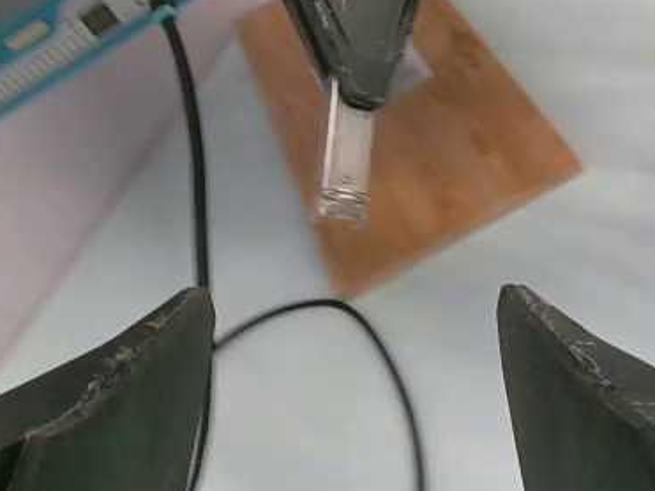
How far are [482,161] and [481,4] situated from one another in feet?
0.69

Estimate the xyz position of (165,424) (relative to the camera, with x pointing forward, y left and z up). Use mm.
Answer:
(117, 27, -30)

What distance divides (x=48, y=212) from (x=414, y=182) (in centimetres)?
37.1

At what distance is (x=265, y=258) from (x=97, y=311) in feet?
0.60

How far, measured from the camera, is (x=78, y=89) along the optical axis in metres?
0.70

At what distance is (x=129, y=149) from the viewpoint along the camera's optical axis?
761 millimetres

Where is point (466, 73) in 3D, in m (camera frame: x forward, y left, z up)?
(0.620, -0.128, 0.157)

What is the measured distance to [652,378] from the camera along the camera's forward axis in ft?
0.30

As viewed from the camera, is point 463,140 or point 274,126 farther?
point 274,126

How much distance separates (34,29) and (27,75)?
2.9cm

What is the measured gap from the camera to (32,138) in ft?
2.20

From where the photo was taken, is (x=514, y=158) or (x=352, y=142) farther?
(x=514, y=158)

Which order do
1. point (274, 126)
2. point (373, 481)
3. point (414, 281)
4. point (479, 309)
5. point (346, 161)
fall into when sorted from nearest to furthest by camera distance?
point (346, 161)
point (373, 481)
point (479, 309)
point (414, 281)
point (274, 126)

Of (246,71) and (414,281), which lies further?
(246,71)

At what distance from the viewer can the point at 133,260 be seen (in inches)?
27.38

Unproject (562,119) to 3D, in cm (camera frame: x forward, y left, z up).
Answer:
(56.6, -19.7, 10.6)

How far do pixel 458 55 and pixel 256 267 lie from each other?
0.27 m

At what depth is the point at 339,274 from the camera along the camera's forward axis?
0.57 m

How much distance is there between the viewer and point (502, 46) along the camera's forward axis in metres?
0.64

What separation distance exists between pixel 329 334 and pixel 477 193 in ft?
0.54

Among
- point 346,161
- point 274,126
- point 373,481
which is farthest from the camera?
point 274,126

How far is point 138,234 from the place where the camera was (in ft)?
2.34

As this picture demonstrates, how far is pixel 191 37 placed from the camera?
2.604ft
